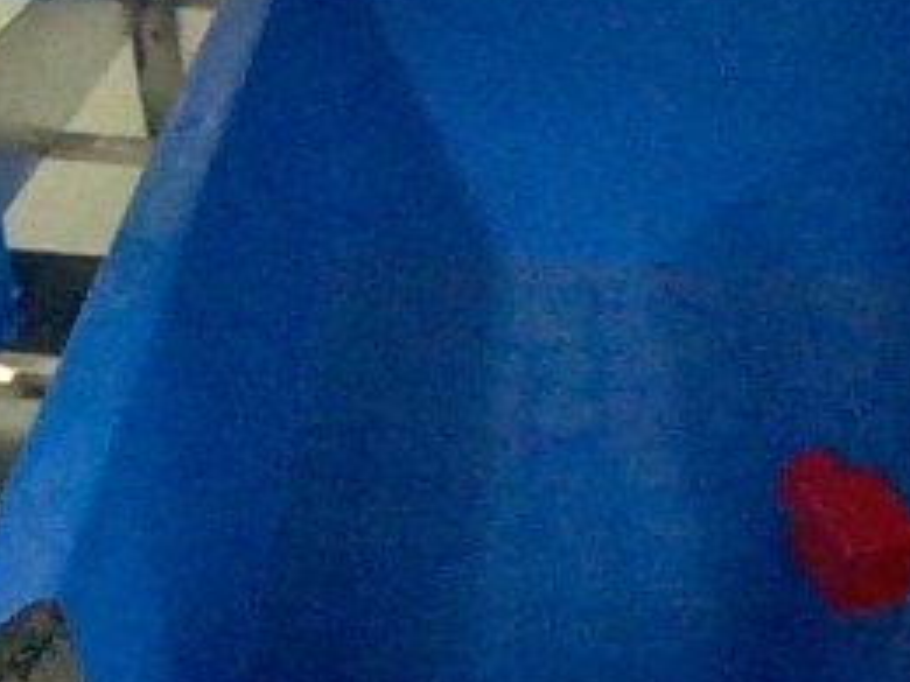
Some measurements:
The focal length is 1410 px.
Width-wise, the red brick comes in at 0.046 m.
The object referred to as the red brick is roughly 0.064 m long.
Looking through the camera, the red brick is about 0.485 m away.
